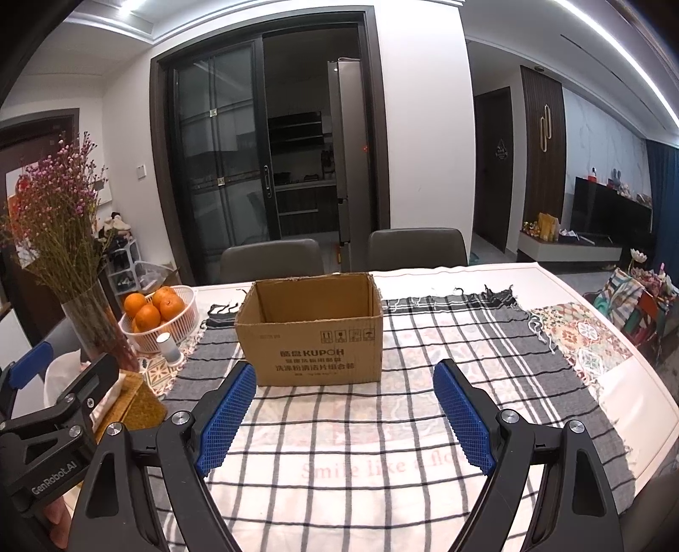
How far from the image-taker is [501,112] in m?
2.169

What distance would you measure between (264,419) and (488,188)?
12.197ft

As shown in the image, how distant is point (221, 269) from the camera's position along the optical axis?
86.4cm

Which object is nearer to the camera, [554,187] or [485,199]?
[554,187]

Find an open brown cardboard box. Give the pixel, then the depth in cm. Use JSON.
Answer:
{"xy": [312, 331], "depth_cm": 38.5}

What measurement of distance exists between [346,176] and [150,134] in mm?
1469

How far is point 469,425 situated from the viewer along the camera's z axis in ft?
0.252

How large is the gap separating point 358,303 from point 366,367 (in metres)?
0.148

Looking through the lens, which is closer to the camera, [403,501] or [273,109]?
[403,501]

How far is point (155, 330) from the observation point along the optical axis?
1.665 ft

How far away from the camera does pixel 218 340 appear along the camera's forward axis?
1.913ft

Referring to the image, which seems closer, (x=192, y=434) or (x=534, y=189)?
(x=192, y=434)

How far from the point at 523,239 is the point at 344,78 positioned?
236.3 centimetres

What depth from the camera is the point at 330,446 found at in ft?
1.128

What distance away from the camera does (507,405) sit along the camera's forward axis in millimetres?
360

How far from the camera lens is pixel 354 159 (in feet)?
5.302

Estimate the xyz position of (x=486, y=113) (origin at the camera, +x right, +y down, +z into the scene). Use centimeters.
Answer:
(191.9, -239.8, 249.7)

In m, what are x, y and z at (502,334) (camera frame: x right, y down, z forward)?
(0.369, 0.098, 0.521)
